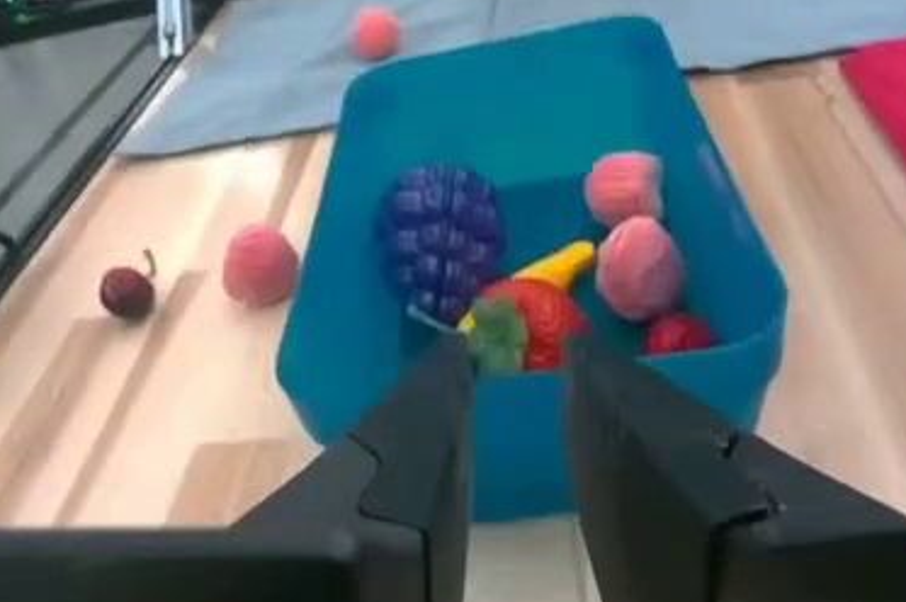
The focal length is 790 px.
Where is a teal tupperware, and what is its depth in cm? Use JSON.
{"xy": [521, 108], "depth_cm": 33.4}
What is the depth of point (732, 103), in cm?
36.7
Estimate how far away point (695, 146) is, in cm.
25.0
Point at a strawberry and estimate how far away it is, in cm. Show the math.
Location: (666, 333)
Edges: (647, 336), (708, 329)
Span in pixels = √((708 - 647)² + (336 - 329)²) = 61 px
Physical span ≈ 1.8 cm
Distance from the camera = focal length · physical span / span in pixels = 790 · 1.8 / 61 = 23.3 cm
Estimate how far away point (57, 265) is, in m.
0.394
